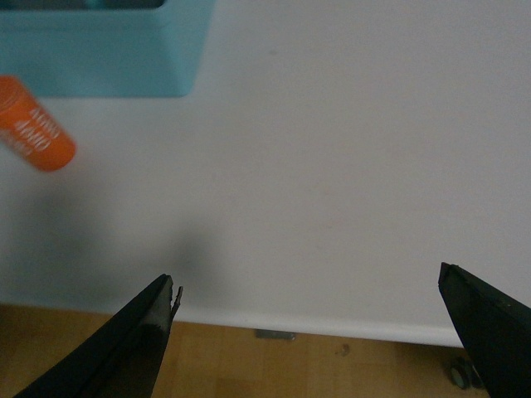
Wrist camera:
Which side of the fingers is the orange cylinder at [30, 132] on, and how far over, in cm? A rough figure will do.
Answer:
left 21
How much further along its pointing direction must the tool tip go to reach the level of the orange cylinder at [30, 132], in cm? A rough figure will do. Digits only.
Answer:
20
